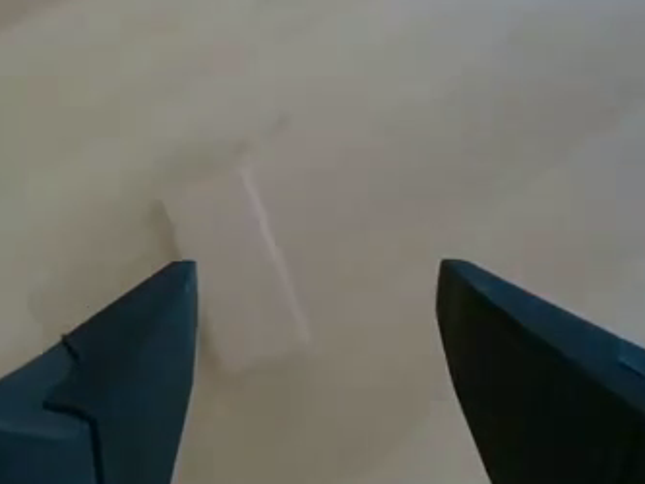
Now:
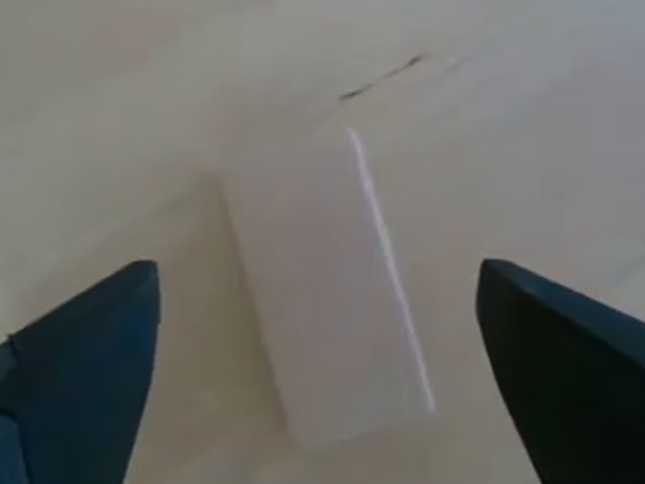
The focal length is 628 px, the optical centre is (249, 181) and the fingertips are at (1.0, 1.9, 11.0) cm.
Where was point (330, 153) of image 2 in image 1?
[230, 185]
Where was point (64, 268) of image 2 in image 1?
[56, 277]
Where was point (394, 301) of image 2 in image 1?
[276, 272]
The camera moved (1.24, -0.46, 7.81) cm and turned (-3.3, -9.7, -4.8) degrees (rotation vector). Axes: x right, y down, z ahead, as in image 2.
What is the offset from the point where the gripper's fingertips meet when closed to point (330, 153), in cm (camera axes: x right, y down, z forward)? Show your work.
Same point in image 1: (230, 185)
Lens distortion: small
With the camera's turn undone = (230, 185) rotated by (3.3, 9.7, 4.8) degrees = (338, 151)
Parallax in x = 338 − 330 = 8 px, too small to triangulate
Depth ≈ 15.3 cm
Right of the camera = (x − centre x) × depth ÷ focal length = (330 − 249) × 15.3 ÷ 628 = 2.0 cm
Down from the camera = (y − centre y) × depth ÷ focal length = (153 − 181) × 15.3 ÷ 628 = -0.7 cm
From the fingertips = (right, down, depth) − fingertips = (2.0, -0.7, 15.3) − (1.0, 1.9, 11.0) = (1.0, -2.6, 4.3) cm
Would closing now pinch that exact spot? no
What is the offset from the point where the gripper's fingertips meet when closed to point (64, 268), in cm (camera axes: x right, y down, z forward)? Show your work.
Same point in image 1: (56, 277)
Lens distortion: small
With the camera's turn undone = (56, 277) rotated by (3.3, 9.7, 4.8) degrees = (163, 226)
Parallax in x = 163 − 64 = 99 px
Pixels from centre = 163 − 249 = -86 px
Depth = (focal length × move right − pixels from centre × move ahead) ÷ parallax = (628 × 1.24 − (-86) × 7.81) ÷ 99 = (778.72 − (-671.66)) ÷ 99 = 1450.38 ÷ 99 = 14.7 cm
Right of the camera = (x − centre x) × depth ÷ focal length = (64 − 249) × 14.7 ÷ 628 = -4.3 cm
Down from the camera = (y − centre y) × depth ÷ focal length = (268 − 181) × 14.7 ÷ 628 = 2.0 cm
From the fingertips = (right, down, depth) − fingertips = (-4.3, 2.0, 14.7) − (1.0, 1.9, 11.0) = (-5.3, 0.1, 3.7) cm
Would closing now pinch that exact spot? no
